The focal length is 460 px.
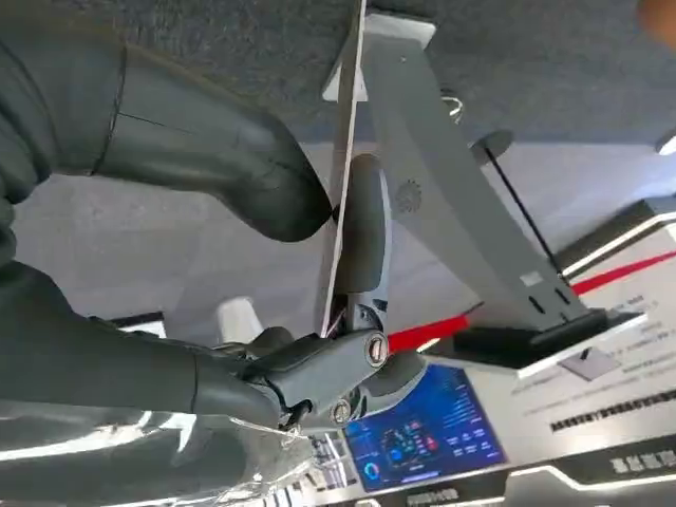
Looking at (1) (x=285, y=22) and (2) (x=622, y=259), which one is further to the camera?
(2) (x=622, y=259)

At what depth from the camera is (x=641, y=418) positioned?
513.0 centimetres

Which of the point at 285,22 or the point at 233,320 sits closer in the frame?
the point at 285,22

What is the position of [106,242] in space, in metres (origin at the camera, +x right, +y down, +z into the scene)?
(-0.926, -0.044, 1.800)

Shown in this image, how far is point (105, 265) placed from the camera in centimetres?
193.9

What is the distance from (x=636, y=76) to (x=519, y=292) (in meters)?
1.984

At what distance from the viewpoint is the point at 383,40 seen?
1.373m

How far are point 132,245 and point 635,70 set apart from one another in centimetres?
252.5

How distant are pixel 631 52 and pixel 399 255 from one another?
1844 mm

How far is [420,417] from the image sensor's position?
7.202m

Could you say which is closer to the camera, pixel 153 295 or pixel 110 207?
pixel 110 207

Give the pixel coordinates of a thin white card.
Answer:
(342, 158)

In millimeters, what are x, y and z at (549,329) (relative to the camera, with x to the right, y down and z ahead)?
(460, 164, 996)

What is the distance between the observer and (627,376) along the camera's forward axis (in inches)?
204.76

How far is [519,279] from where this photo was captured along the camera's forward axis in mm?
1069

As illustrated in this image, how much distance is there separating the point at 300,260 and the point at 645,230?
13.474ft

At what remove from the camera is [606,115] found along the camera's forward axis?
2.631 metres

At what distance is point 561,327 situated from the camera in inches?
39.87
